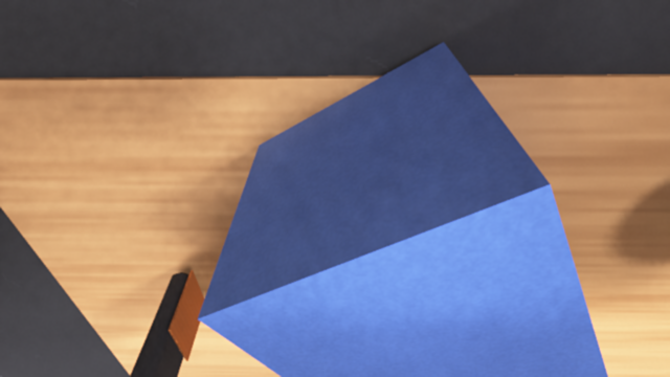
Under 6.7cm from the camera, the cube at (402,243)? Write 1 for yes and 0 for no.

1

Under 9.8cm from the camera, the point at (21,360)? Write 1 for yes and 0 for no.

0

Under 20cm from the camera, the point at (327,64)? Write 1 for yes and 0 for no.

1

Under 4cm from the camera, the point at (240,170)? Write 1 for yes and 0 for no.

0

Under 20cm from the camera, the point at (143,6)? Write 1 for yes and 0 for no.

1

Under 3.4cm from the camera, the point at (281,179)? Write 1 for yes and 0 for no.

0

